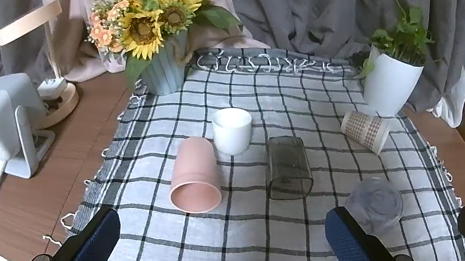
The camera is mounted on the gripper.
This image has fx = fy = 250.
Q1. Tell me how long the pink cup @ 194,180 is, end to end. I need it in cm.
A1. Approximately 12.0 cm.

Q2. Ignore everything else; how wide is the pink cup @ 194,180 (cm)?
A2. roughly 6.5 cm

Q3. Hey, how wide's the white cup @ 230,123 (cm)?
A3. Around 6.2 cm across.

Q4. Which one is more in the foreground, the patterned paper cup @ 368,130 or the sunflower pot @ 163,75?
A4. That's the patterned paper cup.

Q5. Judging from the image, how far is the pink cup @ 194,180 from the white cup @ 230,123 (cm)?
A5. approx 15.0 cm

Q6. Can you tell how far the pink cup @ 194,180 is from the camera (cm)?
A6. Somewhere near 32.4 cm.

